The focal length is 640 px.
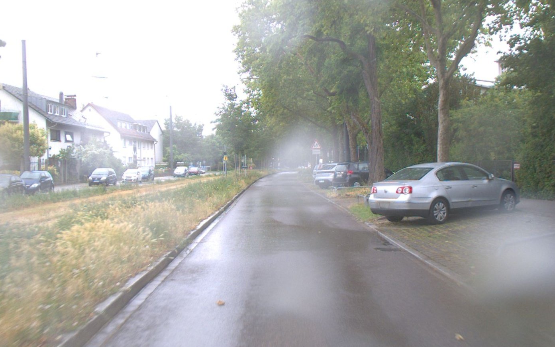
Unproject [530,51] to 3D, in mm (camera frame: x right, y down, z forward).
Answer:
(7250, -3328, 18287)

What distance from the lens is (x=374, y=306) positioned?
7.28 metres

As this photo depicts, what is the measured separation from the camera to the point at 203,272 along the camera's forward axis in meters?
9.44

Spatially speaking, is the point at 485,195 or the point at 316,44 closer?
the point at 485,195

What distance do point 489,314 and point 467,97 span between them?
25.7 metres

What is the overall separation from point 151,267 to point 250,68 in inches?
1414

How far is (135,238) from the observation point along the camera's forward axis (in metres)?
9.68

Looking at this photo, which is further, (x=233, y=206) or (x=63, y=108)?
(x=63, y=108)

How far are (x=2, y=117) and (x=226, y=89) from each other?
32.3 meters

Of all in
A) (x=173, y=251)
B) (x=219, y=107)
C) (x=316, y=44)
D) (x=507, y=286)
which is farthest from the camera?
(x=219, y=107)

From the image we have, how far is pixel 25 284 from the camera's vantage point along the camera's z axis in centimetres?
562

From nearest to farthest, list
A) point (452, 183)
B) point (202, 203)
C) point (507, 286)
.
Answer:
point (507, 286) < point (452, 183) < point (202, 203)

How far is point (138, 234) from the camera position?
425 inches

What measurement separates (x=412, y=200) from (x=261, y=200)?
13.7 metres

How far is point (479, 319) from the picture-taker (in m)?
6.67

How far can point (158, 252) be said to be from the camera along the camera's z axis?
10177 mm

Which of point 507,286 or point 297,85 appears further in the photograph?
point 297,85

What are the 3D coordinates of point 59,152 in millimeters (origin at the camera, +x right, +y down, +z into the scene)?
(-24564, -2220, 72871)

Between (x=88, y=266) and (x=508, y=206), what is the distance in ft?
41.9

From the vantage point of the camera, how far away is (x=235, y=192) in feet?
106

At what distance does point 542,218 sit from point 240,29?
115 feet

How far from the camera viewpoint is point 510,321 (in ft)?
21.9

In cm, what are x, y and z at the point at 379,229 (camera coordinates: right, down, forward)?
(252, 132, 1591)
